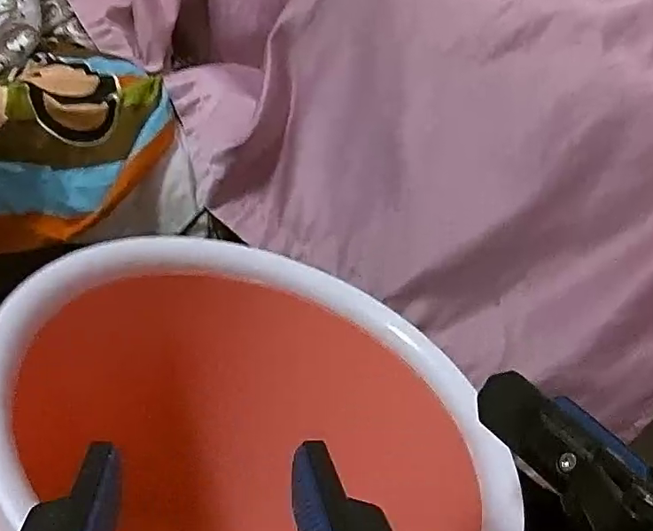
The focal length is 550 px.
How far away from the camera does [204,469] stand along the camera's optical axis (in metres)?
0.402

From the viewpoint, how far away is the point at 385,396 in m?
0.354

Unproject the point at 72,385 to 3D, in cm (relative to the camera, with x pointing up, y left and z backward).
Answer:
(-6.3, 13.4, -26.2)

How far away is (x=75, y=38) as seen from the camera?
86.2 cm

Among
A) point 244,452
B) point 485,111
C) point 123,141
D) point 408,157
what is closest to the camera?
point 244,452

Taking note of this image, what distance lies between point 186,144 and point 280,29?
0.637 ft

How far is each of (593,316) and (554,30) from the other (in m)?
0.249

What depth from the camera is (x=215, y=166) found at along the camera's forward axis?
0.631 meters

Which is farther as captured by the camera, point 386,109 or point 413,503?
point 386,109

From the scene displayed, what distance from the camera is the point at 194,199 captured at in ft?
2.188

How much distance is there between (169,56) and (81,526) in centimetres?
107.2

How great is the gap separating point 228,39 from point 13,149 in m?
0.572

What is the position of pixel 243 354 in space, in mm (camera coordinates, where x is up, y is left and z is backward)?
(-61, 57, -367)

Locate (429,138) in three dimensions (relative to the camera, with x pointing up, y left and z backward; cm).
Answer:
(12.0, -10.1, -50.4)

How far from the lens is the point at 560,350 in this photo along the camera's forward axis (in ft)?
1.522

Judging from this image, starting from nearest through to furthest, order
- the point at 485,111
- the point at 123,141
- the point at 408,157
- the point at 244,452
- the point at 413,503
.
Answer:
1. the point at 413,503
2. the point at 244,452
3. the point at 485,111
4. the point at 408,157
5. the point at 123,141

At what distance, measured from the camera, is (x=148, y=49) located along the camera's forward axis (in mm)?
955

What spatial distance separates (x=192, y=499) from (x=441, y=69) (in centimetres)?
44.3

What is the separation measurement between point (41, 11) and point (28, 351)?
85.5 centimetres

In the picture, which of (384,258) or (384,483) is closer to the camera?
(384,483)

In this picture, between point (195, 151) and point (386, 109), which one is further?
point (195, 151)

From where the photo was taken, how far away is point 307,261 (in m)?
0.601

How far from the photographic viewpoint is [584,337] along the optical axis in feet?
1.471
